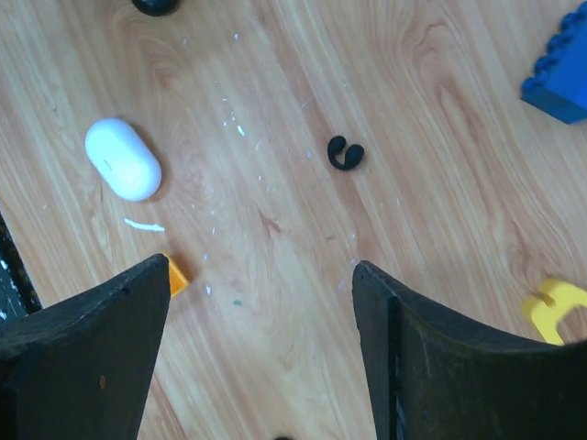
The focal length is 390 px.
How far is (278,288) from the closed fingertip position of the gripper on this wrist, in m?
0.157

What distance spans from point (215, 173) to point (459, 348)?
257 millimetres

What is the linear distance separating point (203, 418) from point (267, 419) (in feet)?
0.171

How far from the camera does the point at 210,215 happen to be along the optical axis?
0.989 feet

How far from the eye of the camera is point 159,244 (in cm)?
30.5

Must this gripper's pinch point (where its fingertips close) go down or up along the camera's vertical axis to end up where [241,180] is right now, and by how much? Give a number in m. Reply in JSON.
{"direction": "up", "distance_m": 0.048}

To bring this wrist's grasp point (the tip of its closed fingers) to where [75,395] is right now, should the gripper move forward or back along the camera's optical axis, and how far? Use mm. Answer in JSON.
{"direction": "back", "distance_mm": 71}

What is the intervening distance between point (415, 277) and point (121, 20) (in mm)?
298

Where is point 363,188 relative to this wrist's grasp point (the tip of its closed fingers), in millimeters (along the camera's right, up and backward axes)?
(64, 41, -145)

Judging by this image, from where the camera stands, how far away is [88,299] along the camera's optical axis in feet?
0.333

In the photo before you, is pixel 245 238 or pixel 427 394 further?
pixel 245 238

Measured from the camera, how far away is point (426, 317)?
0.088 m

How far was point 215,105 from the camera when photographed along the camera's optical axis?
0.295 metres

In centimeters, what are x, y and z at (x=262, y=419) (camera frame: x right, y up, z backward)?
(-2.5, -15.8, -31.0)

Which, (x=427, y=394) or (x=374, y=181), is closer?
(x=427, y=394)

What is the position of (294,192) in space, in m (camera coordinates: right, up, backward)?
(0.001, 0.021, -0.297)

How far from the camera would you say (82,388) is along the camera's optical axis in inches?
3.16

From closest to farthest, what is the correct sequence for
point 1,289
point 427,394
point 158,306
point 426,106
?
point 427,394 < point 158,306 < point 426,106 < point 1,289

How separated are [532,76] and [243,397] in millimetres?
315

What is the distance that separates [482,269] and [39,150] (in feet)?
1.166

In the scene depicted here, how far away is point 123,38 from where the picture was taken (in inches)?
11.65

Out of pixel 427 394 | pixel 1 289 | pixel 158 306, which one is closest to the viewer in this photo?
pixel 427 394

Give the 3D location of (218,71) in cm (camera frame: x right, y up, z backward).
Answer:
(-5.7, 11.3, -29.4)

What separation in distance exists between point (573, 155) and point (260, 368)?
0.277 meters

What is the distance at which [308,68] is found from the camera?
0.951ft

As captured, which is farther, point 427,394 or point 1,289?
point 1,289

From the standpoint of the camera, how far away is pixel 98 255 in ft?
1.013
